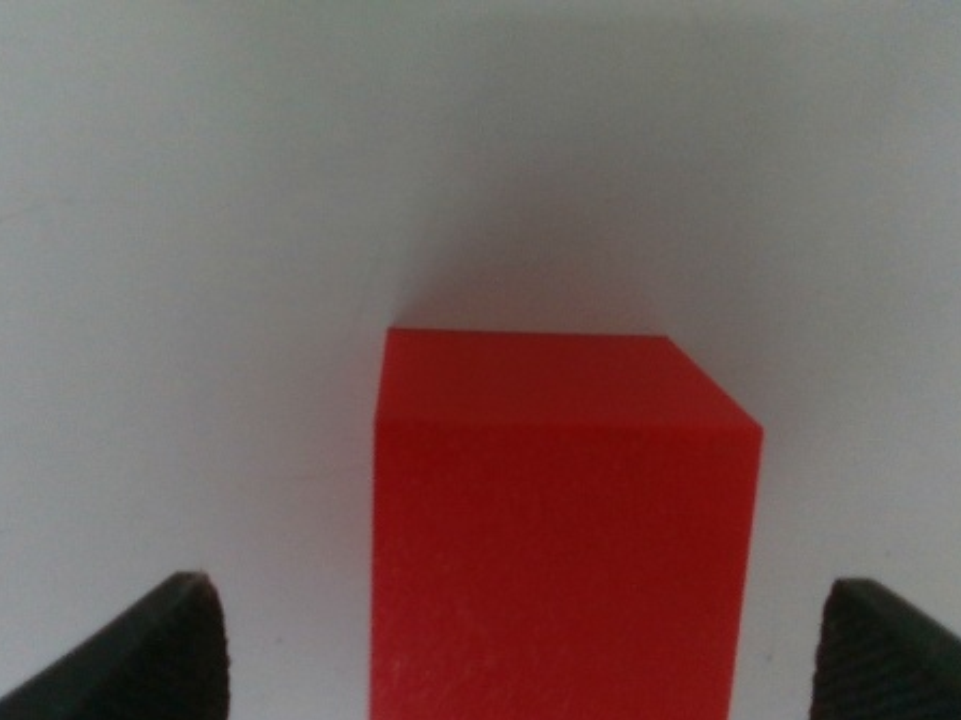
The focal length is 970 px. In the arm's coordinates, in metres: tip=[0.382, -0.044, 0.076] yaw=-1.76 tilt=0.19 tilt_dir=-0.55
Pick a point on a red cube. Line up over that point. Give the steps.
Red cube: pixel (560, 546)
Spot straight below the gripper: (514, 647)
Offset right in the image ≈ 0.006 m
Offset up in the image ≈ 0.013 m
Image right, in the arm's axes = (cos(yaw), sin(yaw)) = (cos(-1.76), sin(-1.76)) = (-0.188, -0.982)
Image up, in the arm's axes = (-sin(yaw), cos(yaw)) = (0.982, -0.188)
Move = offset right * image right + offset up * image up = 0.006 * (-0.188, -0.982) + 0.013 * (0.982, -0.188) = (0.012, -0.008) m
New position = tip + move = (0.382, -0.044) + (0.012, -0.008) = (0.394, -0.052) m
Length of the move = sqrt(0.012^2 + (-0.008)^2) = 0.014 m
Lined up before moving (within 0.02 m)? 0.014 < 0.02, so yes
